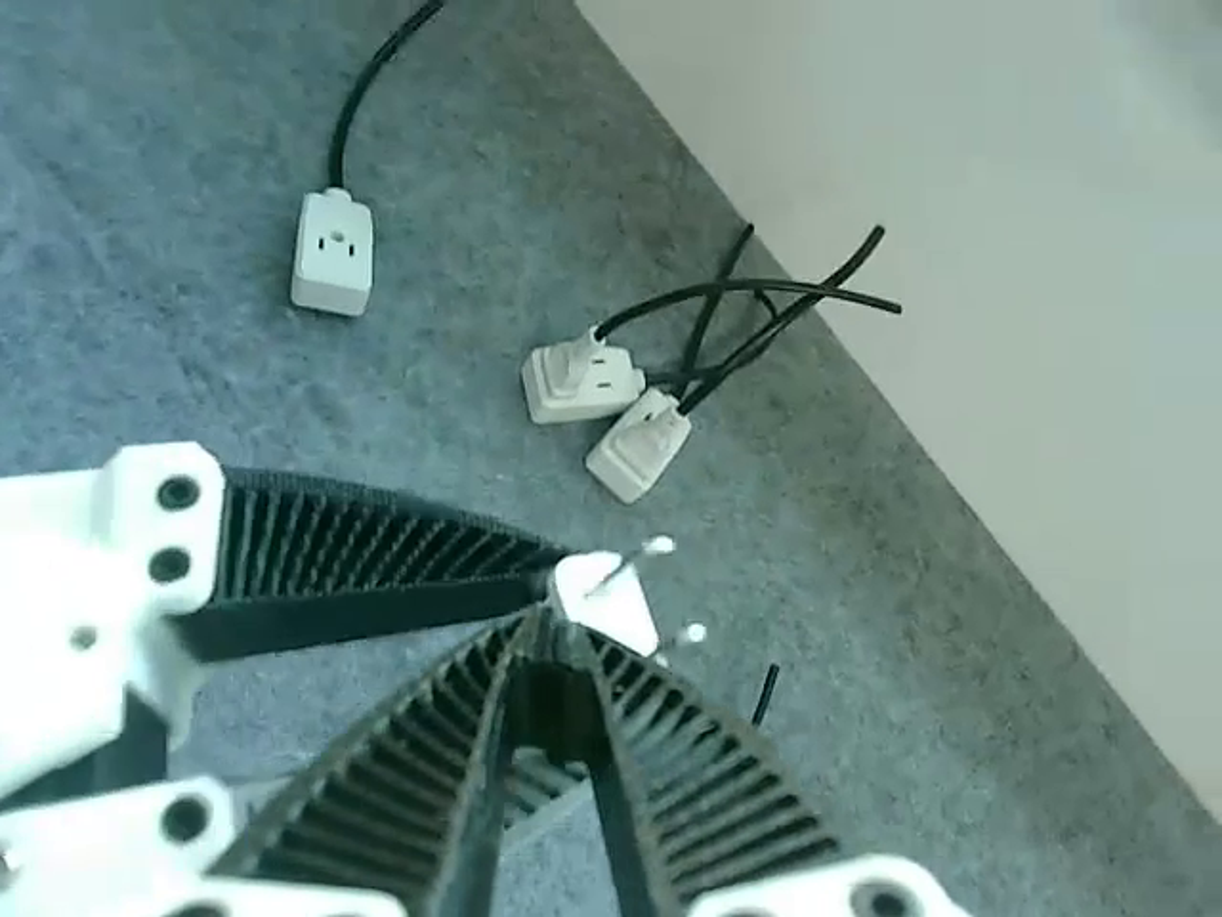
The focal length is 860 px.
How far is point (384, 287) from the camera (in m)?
0.369
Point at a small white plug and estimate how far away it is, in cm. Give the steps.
Position in the image: (333, 262)
Edges: (328, 311), (342, 190)
Size in pixels = √((342 − 328)² + (311 − 190)²) = 122 px
True size ≈ 5.0 cm
Depth = focal length × true size / size in pixels = 860 × 5.0 / 122 = 35.2 cm
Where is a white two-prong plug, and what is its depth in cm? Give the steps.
Position in the image: (575, 381)
Edges: (527, 398), (630, 362)
Size in pixels = √((630 − 527)² + (398 − 362)²) = 109 px
True size ≈ 4.8 cm
Depth = focal length × true size / size in pixels = 860 × 4.8 / 109 = 37.9 cm
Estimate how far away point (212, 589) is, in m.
0.140
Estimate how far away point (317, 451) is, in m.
0.333
